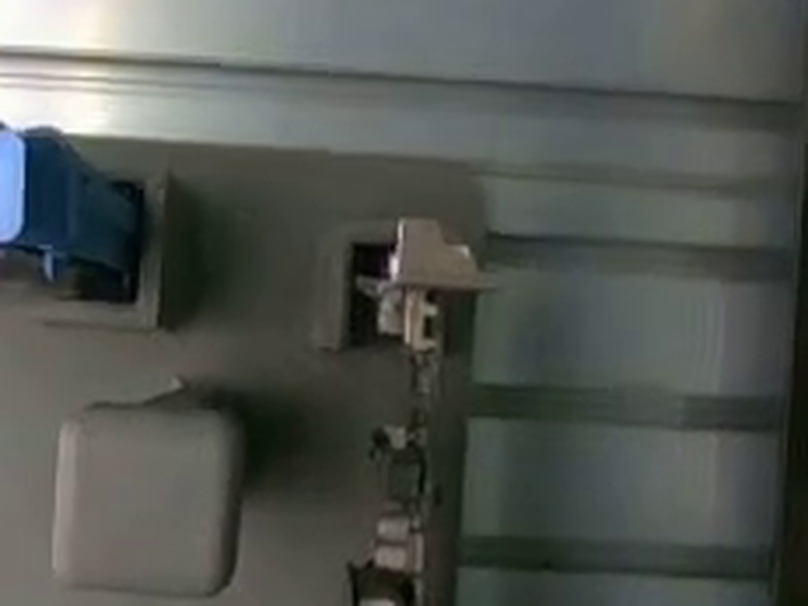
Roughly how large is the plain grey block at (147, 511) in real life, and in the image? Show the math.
Real size ~ 3.0 cm
Endpoints: (142, 593), (154, 401)
Size in pixels = sqrt((154 - 142)**2 + (593 - 401)**2) = 192 px
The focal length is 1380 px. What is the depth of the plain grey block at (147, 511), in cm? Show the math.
Distance from the camera = focal length * real size / size in pixels = 1380 * 3.0 / 192 = 21.6 cm
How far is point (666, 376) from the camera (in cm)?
36.4
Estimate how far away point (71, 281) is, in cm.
30.0
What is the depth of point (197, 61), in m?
0.361
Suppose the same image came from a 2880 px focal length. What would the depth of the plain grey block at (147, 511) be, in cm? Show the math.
Distance from the camera = focal length * real size / size in pixels = 2880 * 3.0 / 192 = 45.0 cm
